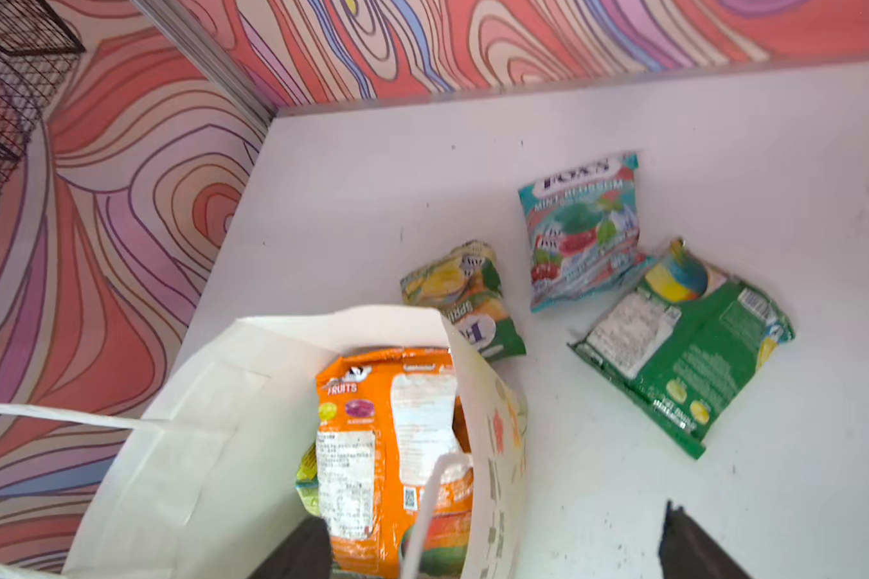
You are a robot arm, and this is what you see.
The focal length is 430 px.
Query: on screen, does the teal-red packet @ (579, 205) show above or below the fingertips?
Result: above
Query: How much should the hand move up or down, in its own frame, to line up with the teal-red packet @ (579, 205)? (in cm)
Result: 3.8 centimeters down
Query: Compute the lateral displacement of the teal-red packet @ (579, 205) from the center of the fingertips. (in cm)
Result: 10.1 centimeters right
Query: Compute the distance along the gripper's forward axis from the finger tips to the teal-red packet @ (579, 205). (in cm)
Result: about 38.1 centimeters
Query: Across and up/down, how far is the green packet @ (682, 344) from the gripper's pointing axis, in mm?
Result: 173 millimeters right and 118 millimeters down
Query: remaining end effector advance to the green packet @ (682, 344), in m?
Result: about 0.253 meters
